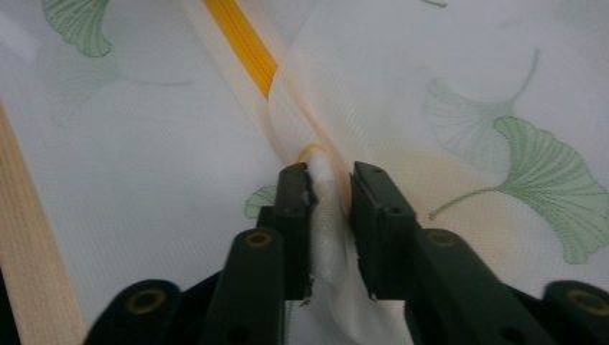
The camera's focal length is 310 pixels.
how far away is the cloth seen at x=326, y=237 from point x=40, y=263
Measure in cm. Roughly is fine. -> 10
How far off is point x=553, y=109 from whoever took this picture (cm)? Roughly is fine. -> 13
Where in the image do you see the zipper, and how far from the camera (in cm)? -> x=246, y=49, 13 centimetres
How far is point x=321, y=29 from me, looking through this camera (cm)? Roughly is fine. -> 14
